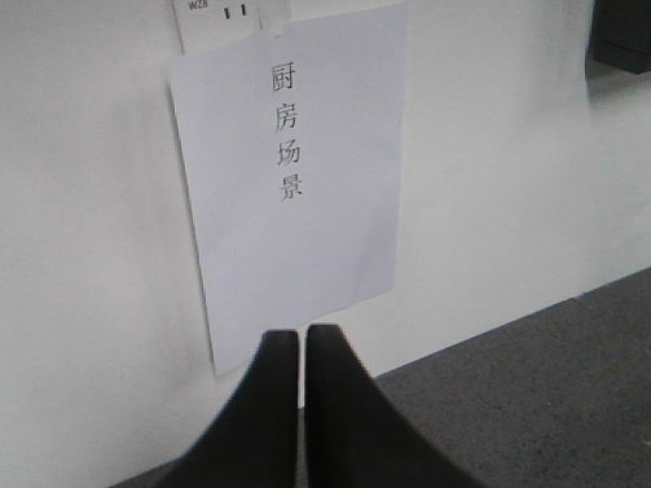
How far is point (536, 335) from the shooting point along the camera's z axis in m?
0.75

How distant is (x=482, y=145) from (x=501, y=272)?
0.17 m

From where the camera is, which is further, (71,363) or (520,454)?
(520,454)

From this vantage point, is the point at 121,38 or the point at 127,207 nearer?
the point at 121,38

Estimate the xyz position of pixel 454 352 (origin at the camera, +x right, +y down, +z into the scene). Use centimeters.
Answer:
(14.5, 12.1, 73.5)

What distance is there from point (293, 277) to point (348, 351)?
474 mm

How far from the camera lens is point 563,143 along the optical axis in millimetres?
659

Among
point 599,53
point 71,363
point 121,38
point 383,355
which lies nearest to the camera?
point 121,38

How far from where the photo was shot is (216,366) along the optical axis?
571 mm

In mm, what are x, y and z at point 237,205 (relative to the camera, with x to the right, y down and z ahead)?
(-70, -31, 507)

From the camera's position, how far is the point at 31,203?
17.86 inches

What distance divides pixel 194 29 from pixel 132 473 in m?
0.43

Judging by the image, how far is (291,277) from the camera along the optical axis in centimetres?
57.8

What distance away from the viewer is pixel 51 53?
1.346 ft

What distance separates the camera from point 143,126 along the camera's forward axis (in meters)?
0.46

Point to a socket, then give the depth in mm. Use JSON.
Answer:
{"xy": [227, 13], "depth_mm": 443}

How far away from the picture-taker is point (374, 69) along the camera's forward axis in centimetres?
51.8

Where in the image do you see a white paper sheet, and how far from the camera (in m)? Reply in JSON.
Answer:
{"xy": [286, 172], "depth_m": 0.522}

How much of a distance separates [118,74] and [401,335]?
0.41 meters
